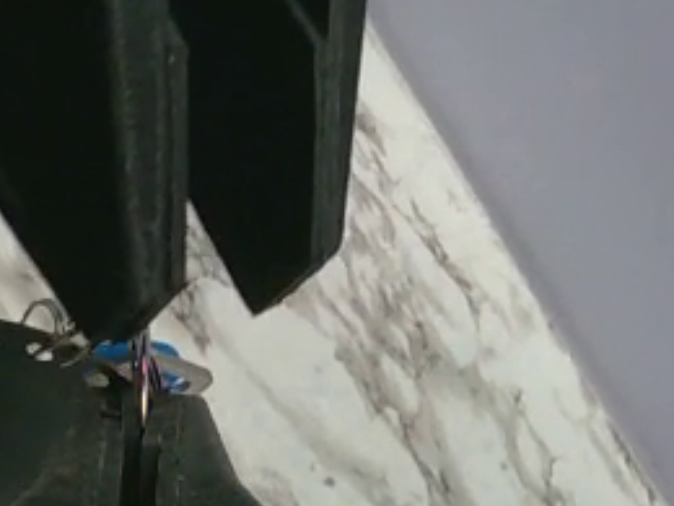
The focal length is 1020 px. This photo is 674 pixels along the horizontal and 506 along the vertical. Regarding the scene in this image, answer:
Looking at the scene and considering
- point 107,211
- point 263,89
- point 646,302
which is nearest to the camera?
point 107,211

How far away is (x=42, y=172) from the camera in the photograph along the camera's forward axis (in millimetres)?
104

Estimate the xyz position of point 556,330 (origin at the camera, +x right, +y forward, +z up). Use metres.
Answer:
(0.167, 0.815, -0.061)

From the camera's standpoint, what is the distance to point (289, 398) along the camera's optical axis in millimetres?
610

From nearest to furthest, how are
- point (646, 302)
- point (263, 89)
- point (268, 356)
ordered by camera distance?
point (263, 89) < point (268, 356) < point (646, 302)

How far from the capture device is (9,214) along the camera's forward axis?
11.0 cm

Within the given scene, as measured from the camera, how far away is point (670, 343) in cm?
77.4

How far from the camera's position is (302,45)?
0.12m

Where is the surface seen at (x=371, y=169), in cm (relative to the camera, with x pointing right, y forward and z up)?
(2.4, 78.1, 6.2)

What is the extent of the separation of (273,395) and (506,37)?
0.37 metres

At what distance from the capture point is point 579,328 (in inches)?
32.25

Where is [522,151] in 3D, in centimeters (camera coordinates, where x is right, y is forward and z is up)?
(14.3, 82.7, 7.9)

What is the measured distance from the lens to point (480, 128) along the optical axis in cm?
84.9

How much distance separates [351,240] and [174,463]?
0.62m

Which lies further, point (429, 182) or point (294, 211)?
point (429, 182)

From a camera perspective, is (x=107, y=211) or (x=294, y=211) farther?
(x=294, y=211)

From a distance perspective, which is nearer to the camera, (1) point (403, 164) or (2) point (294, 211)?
(2) point (294, 211)

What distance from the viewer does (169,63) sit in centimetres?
10.2

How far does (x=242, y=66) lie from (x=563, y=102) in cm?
70.1

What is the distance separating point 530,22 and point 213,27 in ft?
2.33

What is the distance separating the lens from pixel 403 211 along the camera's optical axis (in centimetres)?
77.8

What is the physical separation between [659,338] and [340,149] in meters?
0.70

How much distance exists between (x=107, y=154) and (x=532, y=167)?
749 millimetres
